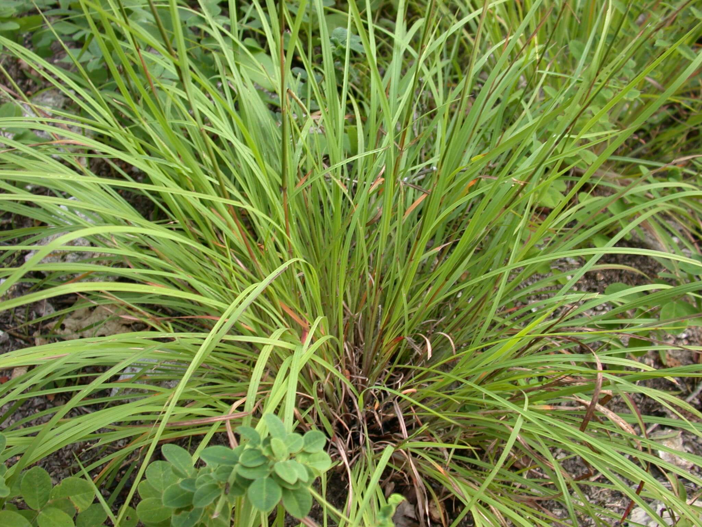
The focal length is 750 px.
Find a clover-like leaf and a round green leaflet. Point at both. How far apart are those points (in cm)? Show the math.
Clover-like leaf: at (76, 492), depth ≈ 36.4 cm
Round green leaflet: at (36, 488), depth ≈ 36.3 cm
Gap in the image plane ≈ 1.9 cm
Depth gap = 36.4 - 36.3 = 0.1 cm
Straight-line distance = √(gap in the image plane² + depth gap²) = √(1.9² + 0.1²) = 1.9 cm
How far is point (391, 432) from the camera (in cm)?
44.7
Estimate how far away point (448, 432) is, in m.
0.442
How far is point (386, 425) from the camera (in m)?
0.457
